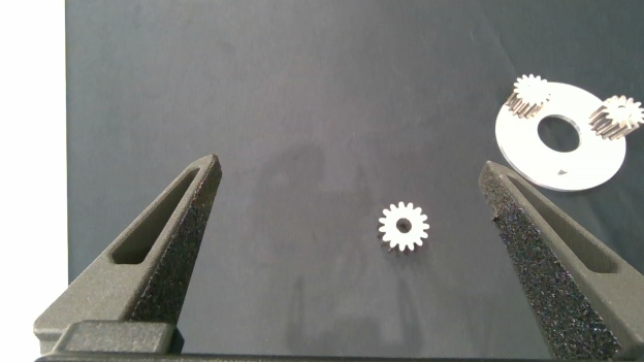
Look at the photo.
[request] What depth does the camera see the point at x=24, y=269 at?
(A) 380 millimetres
(B) 546 millimetres
[reply] A
[request] What depth does the camera see the plate seen at x=572, y=164 at?
(A) 41 millimetres
(B) 379 millimetres
(C) 87 millimetres
(D) 181 millimetres
[reply] B
[request] What depth does the camera see the point at x=134, y=162 at?
(A) 4120 millimetres
(B) 1925 millimetres
(C) 899 millimetres
(D) 420 millimetres
[reply] D
